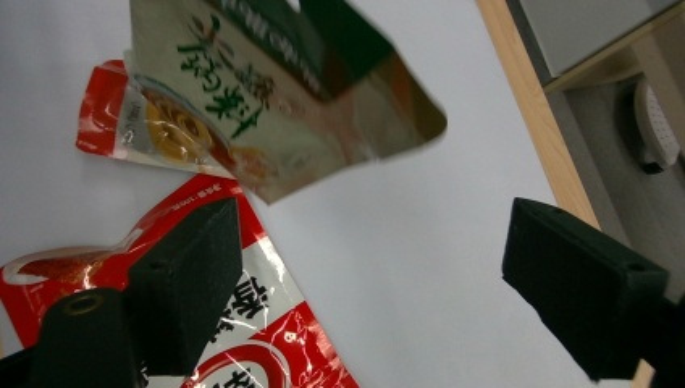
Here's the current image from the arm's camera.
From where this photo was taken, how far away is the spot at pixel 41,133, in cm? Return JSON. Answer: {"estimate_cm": 23.9}
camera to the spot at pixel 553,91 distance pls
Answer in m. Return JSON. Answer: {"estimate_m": 1.443}
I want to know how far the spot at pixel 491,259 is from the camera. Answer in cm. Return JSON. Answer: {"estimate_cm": 34.9}
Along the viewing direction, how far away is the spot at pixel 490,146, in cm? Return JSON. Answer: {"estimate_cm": 38.9}
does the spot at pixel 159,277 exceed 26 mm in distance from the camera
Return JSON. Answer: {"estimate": true}
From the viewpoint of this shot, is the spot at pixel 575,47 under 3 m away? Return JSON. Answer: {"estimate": true}
